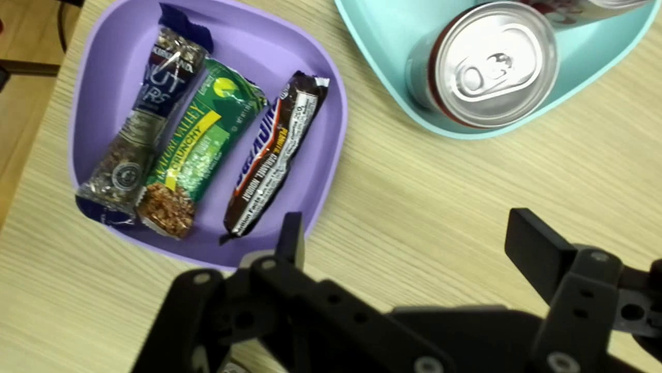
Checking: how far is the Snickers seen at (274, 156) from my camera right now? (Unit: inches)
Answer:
Approximately 10.3 in.
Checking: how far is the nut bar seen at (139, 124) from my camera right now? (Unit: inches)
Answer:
Approximately 10.2 in.
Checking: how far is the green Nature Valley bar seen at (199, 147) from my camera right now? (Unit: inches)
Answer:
Approximately 10.3 in.
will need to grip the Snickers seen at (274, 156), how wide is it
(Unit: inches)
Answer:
Maybe 1.1 in.
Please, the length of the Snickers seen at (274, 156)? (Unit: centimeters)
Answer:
around 12.6 cm
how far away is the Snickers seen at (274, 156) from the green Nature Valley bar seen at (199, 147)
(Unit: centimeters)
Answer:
Close to 5.2 cm.
